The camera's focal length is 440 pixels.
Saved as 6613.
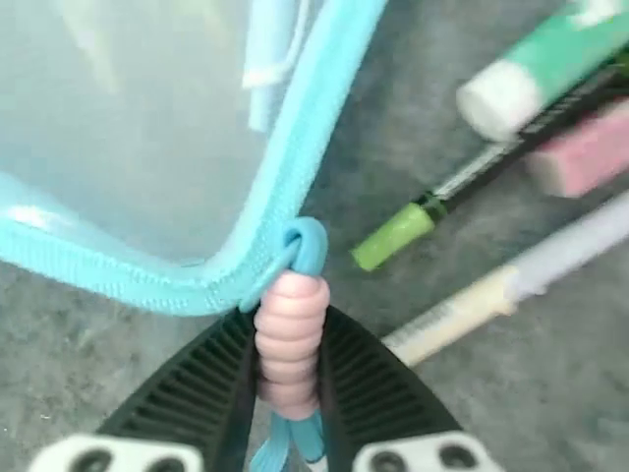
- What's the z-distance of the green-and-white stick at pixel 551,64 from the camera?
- The distance between the lens and the green-and-white stick at pixel 551,64 is 0.123 m.
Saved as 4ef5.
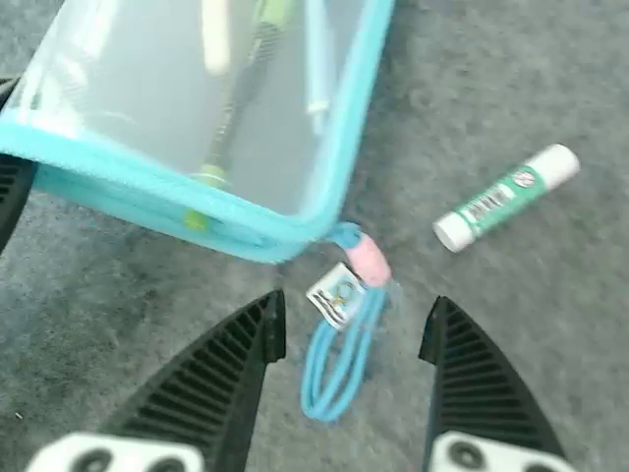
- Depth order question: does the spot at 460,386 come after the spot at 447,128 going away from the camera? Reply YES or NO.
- NO
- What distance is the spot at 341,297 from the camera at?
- The distance from the camera to the spot at 341,297 comes out to 0.254 m.
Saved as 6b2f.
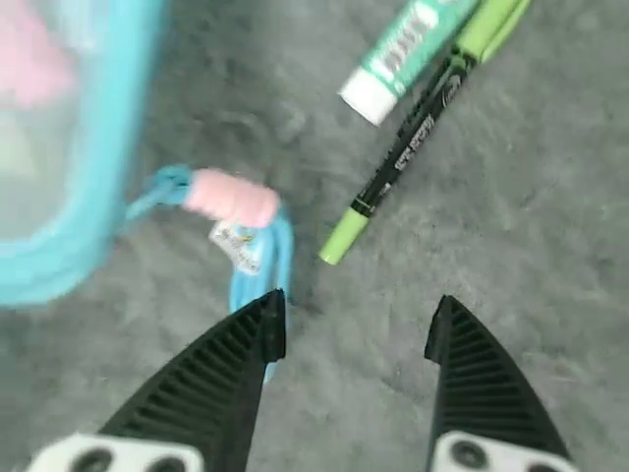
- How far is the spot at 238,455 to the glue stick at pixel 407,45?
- The vector from the spot at 238,455 to the glue stick at pixel 407,45 has a length of 0.145 m.
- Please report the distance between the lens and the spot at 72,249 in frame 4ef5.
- From the lens, the spot at 72,249 in frame 4ef5 is about 0.245 m away.
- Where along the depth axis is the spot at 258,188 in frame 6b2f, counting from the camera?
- The camera sees the spot at 258,188 in frame 6b2f at a depth of 0.159 m.
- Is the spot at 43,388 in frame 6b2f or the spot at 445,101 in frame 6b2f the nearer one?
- Weighing the spot at 43,388 in frame 6b2f against the spot at 445,101 in frame 6b2f for camera distance, the nearer is the spot at 445,101 in frame 6b2f.
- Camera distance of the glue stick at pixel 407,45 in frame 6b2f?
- Along the camera's viewing axis, the glue stick at pixel 407,45 in frame 6b2f is 0.164 m out.
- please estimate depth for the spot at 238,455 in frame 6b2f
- Looking through the camera, the spot at 238,455 in frame 6b2f is about 0.091 m away.
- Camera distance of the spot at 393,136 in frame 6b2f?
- The spot at 393,136 in frame 6b2f appears at a camera distance of 0.188 m.
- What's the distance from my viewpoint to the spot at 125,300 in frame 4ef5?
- The distance from the camera to the spot at 125,300 in frame 4ef5 comes out to 0.248 m.
